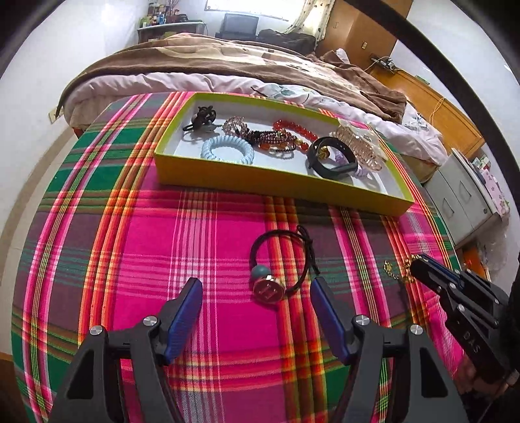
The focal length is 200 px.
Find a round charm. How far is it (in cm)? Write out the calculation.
Pixel: (268, 288)
Edges: (253, 289), (285, 289)
Size in pixels = 285 − 253 = 32 px
Real size ≈ 2.0 cm
Depth = focal length × real size / size in pixels = 200 × 2.0 / 32 = 12.5 cm
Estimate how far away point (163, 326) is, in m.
0.071
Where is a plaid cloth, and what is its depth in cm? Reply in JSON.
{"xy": [114, 243], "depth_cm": 12.4}
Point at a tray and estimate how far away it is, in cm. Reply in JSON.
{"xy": [279, 175], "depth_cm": 15.6}
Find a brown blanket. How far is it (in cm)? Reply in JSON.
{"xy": [320, 76], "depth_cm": 83.3}
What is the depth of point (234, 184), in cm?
16.6
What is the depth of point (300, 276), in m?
0.144
